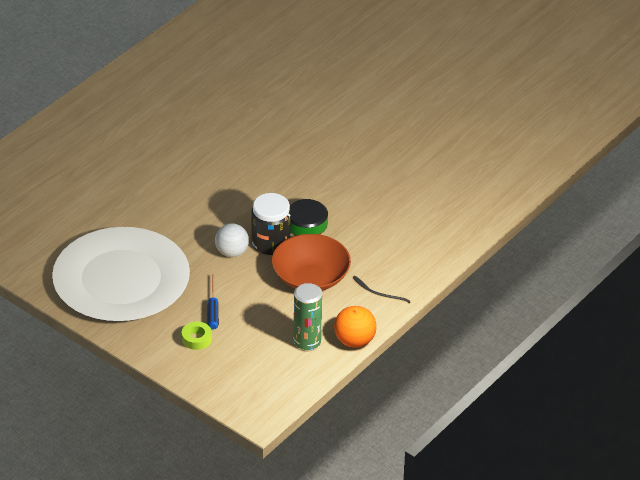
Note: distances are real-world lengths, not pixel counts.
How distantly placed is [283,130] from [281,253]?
414 mm

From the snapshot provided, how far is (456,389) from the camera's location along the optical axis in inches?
229.77

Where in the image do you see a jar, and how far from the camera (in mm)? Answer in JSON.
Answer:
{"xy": [270, 222], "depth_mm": 4860}

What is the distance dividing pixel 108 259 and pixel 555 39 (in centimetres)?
118.3

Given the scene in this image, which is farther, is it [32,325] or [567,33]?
[32,325]

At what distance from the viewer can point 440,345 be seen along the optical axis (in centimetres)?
594.3

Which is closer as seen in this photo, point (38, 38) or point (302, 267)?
point (302, 267)

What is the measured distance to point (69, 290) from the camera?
189.83 inches

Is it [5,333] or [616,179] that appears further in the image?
[616,179]

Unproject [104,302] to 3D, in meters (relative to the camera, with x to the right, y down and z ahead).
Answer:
(-0.417, 0.121, 4.809)

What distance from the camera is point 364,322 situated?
469.0cm

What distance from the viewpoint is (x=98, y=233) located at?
4.940 m

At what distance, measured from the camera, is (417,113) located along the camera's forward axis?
206.77 inches

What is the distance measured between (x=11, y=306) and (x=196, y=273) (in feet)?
4.092

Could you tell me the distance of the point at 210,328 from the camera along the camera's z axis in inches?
186.63

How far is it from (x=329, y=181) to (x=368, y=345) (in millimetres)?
478

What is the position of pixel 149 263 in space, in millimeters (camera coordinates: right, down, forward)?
(-336, 46, 4892)

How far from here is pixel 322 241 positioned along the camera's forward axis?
490.1 cm
